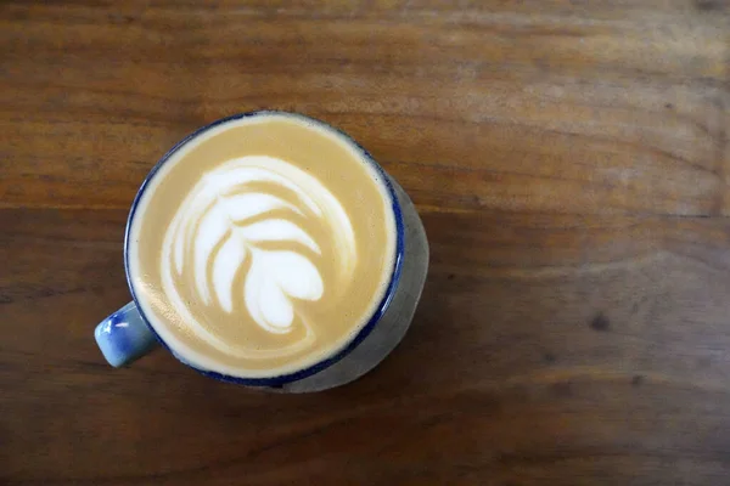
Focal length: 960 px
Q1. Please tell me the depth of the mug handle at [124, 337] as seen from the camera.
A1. 31 cm

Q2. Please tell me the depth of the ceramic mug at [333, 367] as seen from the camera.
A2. 34 cm

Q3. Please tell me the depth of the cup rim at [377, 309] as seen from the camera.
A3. 30 cm

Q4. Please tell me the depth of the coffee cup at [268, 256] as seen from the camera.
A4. 31 cm

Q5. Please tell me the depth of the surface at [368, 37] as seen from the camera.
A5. 37 cm

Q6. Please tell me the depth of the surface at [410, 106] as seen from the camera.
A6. 37 cm

